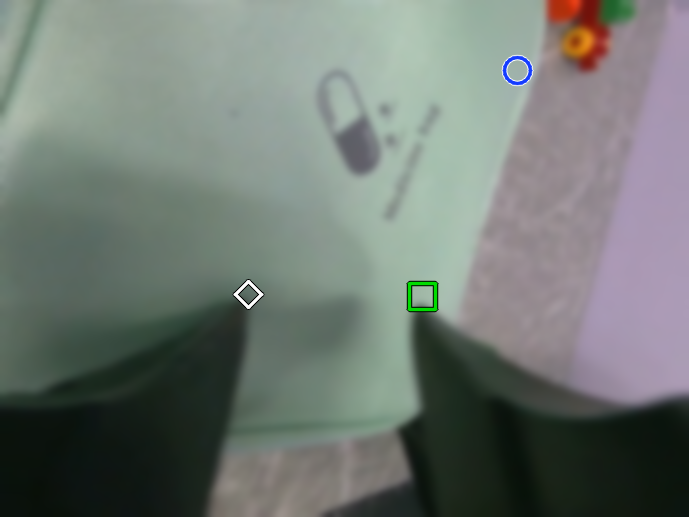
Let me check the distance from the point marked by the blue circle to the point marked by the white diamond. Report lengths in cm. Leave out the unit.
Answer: 18.8
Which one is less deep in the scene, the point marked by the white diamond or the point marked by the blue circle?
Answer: point marked by the white diamond
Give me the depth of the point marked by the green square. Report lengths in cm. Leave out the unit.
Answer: 20.7
